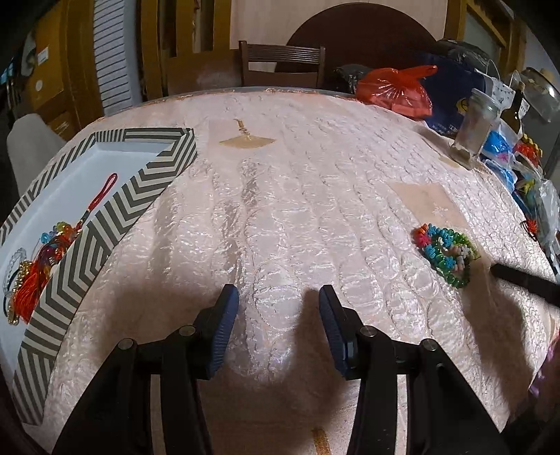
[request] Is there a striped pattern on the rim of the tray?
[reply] Yes, the tray's rim has dark and light stripes.
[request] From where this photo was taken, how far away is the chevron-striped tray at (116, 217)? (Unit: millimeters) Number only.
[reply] 127
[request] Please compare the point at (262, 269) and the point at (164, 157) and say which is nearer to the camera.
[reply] point at (262, 269)
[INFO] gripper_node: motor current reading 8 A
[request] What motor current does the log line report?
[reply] The log line reports a motor current of 8 A.
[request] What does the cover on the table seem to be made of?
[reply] Thin, wrinkled cloth or paper
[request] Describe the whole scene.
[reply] A large table with a wrinkled, pale cover has a striped tray on the left and a small bundle of colorful beaded items on the right. Dark gripper fingers reach in from the bottom edge, and a blurry dark shape shows at the right edge. A chair stands behind the table, with a red bag and other clutter toward the back right.
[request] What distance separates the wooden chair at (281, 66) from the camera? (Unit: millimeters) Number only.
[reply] 856
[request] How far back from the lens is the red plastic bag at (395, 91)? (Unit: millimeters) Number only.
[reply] 419
